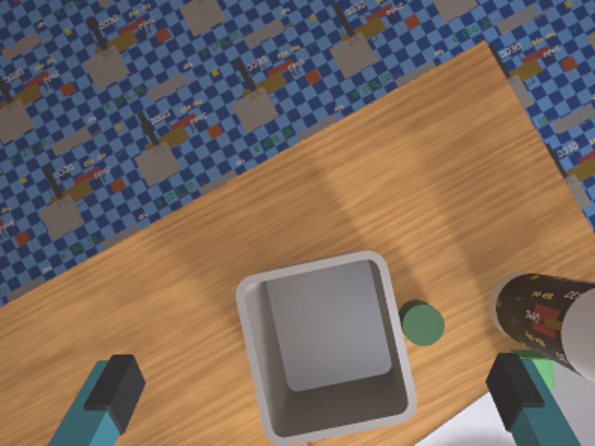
Along the viewing direction, how far away is the point at (337, 189)? Answer in cm. -> 35.4
Depth to the cylinder seen at (421, 323), please. Answer in cm. -> 30.8
Looking at this photo, what's the depth of the bin seen at (326, 347)? Answer in cm. -> 34.3
The bin seen at (326, 347) from the cylinder seen at (421, 323), distance? Answer in cm. -> 9.2
Depth of the point at (172, 427) from the viewer? Answer in cm. -> 35.8
please estimate depth for the point at (179, 23)
Answer in cm. -> 136.6
